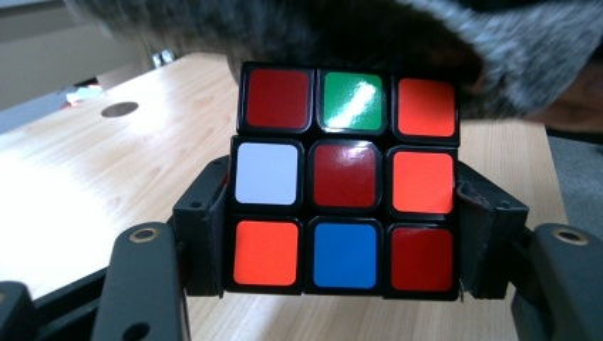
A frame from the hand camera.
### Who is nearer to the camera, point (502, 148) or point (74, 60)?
point (502, 148)

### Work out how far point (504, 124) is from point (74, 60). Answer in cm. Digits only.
175.4

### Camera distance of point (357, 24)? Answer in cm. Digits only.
9.1

